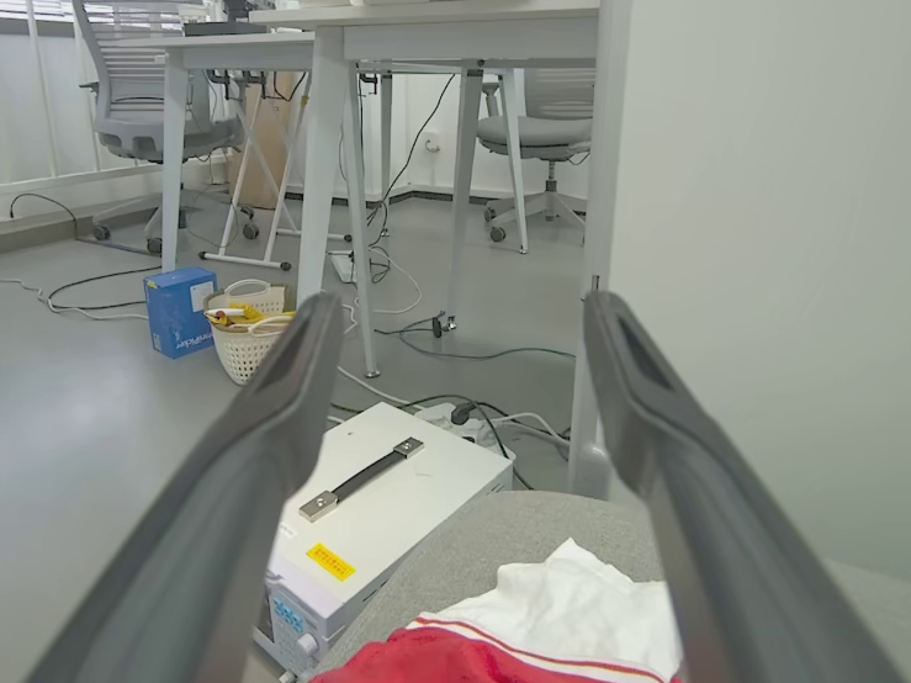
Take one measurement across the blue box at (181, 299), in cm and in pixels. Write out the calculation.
Real size ~ 21.5 cm
Endpoints: (178, 271), (189, 351)
Size in the image = sqrt((189 - 178)**2 + (351 - 271)**2) = 81 px
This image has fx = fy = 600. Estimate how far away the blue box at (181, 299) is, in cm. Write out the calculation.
Distance from the camera = focal length * real size / size in the image = 600 * 21.5 / 81 = 159.3 cm
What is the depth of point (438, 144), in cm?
317.7
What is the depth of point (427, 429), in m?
0.90
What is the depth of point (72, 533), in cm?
96.5
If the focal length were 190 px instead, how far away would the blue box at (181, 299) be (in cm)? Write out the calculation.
Distance from the camera = focal length * real size / size in the image = 190 * 21.5 / 81 = 50.4 cm
